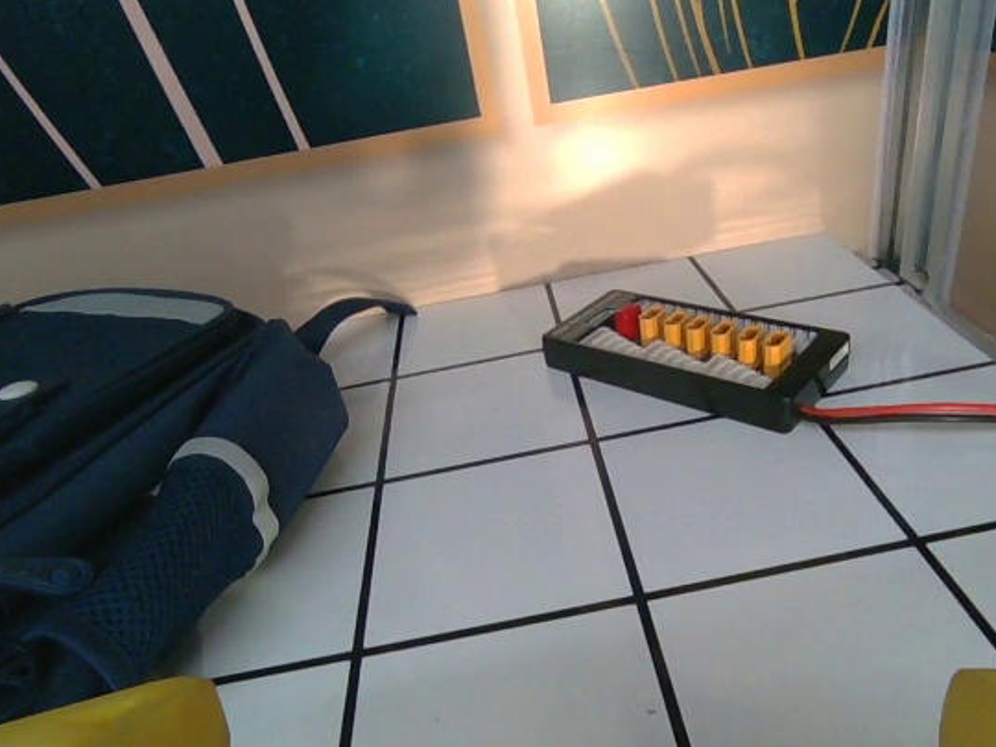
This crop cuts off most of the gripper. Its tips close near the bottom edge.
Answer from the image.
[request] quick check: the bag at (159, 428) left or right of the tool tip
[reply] left
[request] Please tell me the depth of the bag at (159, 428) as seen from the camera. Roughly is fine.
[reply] 282 mm
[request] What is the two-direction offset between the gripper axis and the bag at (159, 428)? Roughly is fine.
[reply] left 160 mm and down 48 mm
